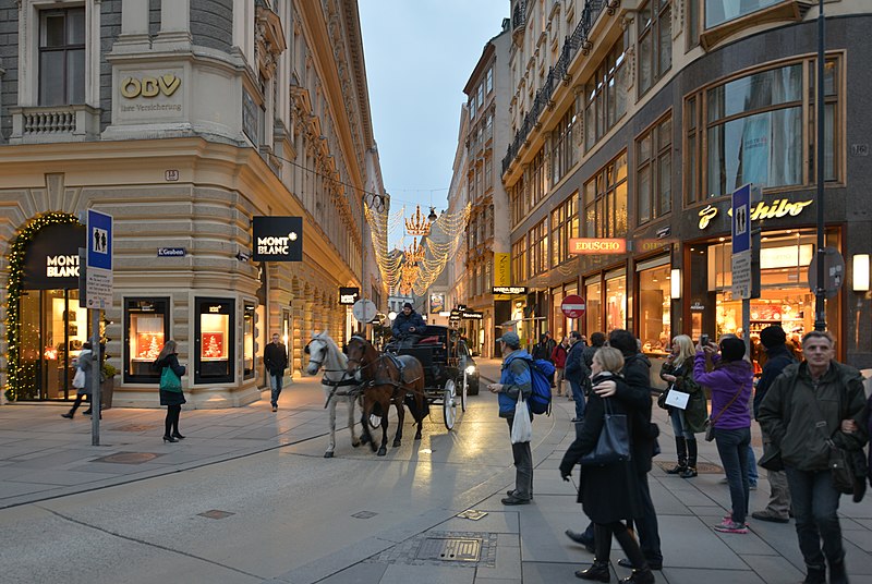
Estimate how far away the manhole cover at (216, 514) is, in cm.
701.2
